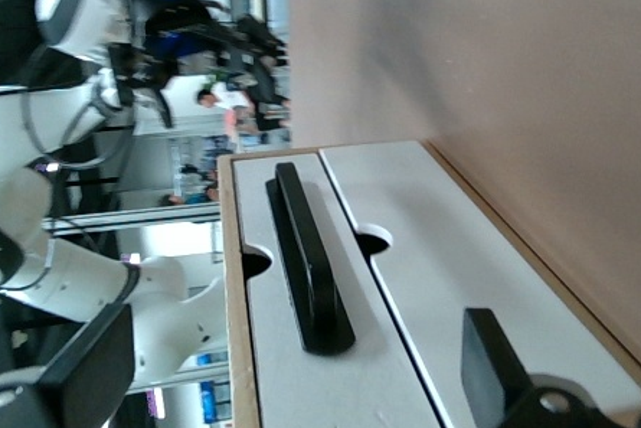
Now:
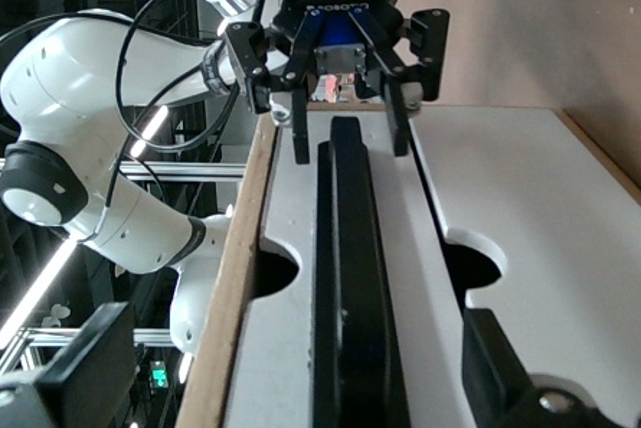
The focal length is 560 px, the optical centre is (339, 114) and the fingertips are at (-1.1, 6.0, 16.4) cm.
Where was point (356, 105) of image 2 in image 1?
[280, 150]
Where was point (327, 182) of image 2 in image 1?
[280, 204]
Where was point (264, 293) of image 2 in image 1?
[254, 275]
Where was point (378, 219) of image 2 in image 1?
[313, 224]
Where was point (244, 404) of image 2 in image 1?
[260, 326]
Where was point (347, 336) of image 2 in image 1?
[314, 275]
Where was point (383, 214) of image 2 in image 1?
[316, 220]
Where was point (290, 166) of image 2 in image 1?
[249, 199]
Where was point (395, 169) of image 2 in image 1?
[319, 192]
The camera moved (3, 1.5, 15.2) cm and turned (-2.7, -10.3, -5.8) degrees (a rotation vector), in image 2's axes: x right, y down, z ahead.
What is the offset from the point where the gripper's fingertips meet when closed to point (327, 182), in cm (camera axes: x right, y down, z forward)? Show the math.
In image 1: (280, 204)
Lens distortion: small
Without the rotation = (280, 204) rotated by (2.7, 10.3, 5.8) degrees = (373, 176)
Disparity in x = 373 - 327 = 46 px
Pixels from centre = 373 - 339 = 34 px
Depth = (focal length * move right - pixels from centre * move ahead) / disparity = (560 * 3 - 34 * 15.2) / 46 = (1680 - 516.8) / 46 = 1163.2 / 46 = 25.3 cm
Right of the camera = (x - centre x) * depth / focal length = (327 - 339) * 25.3 / 560 = -0.5 cm
Down from the camera = (y - centre y) * depth / focal length = (182 - 114) * 25.3 / 560 = 3.1 cm
From the fingertips = (right, down, depth) - fingertips = (-0.5, 3.1, 25.3) - (-1.1, 6.0, 16.4) = (0.6, -2.9, 8.9) cm
Between the fingers? no
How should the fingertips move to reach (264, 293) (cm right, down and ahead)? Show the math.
In image 1: (254, 275)
Lens distortion: small
Without the rotation = (254, 275) rotated by (2.7, 10.3, 5.8) degrees = (341, 241)
Disparity in x = 341 - 264 = 77 px
Pixels from centre = 341 - 339 = 2 px
Depth = (focal length * move right - pixels from centre * move ahead) / disparity = (560 * 3 - 2 * 15.2) / 77 = (1680 - 30.4) / 77 = 1649.6 / 77 = 21.4 cm
Right of the camera = (x - centre x) * depth / focal length = (264 - 339) * 21.4 / 560 = -2.9 cm
Down from the camera = (y - centre y) * depth / focal length = (293 - 114) * 21.4 / 560 = 6.8 cm
From the fingertips = (right, down, depth) - fingertips = (-2.9, 6.8, 21.4) - (-1.1, 6.0, 16.4) = (-1.8, 0.8, 5.0) cm
Between the fingers? no
